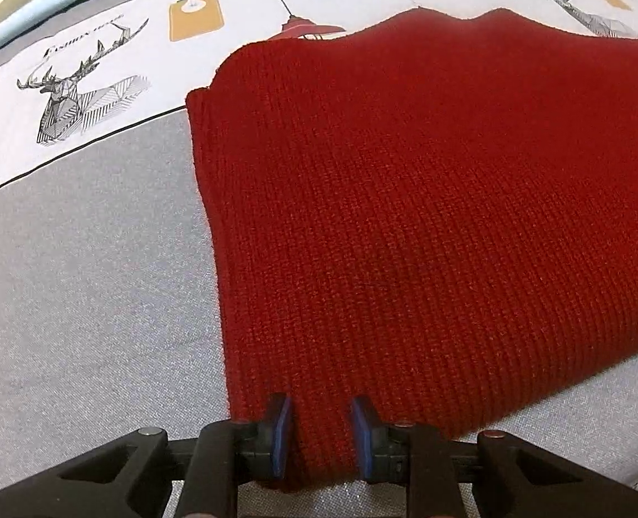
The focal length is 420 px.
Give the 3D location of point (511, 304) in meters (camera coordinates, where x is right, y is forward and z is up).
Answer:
(0.088, 0.174, -0.019)

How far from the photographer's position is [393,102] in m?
0.253

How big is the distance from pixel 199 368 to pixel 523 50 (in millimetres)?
339

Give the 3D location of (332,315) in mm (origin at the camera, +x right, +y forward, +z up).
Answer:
(6, 175, -24)

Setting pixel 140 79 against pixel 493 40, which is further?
pixel 140 79

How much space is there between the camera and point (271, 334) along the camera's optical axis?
0.573ft

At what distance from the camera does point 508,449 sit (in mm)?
83

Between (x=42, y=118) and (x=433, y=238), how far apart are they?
0.403 meters

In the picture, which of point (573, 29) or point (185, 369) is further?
point (573, 29)

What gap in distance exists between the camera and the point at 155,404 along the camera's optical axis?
8.00 inches

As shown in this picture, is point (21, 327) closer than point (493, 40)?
Yes

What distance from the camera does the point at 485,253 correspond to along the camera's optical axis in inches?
7.42

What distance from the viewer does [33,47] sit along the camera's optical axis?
17.95 inches

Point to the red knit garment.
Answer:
(447, 222)

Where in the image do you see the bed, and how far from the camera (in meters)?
[58,295], 0.242 meters

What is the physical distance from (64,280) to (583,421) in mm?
334

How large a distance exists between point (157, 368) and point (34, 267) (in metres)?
0.140

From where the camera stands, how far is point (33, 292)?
245 mm

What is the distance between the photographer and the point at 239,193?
21.7 cm
